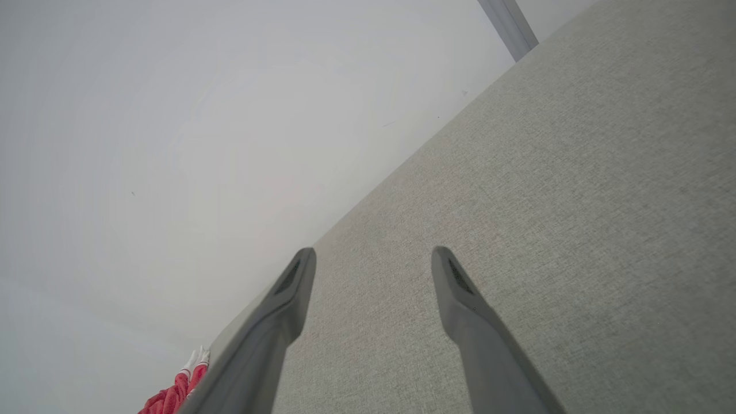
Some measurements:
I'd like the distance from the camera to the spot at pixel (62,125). 0.56 meters
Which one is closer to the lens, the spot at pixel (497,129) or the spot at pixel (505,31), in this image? the spot at pixel (497,129)
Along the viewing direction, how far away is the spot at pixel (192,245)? 0.72 meters
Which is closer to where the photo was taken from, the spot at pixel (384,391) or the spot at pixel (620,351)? the spot at pixel (620,351)
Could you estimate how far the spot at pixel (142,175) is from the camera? 0.62 meters
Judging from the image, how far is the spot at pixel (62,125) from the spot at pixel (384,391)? 0.80 meters
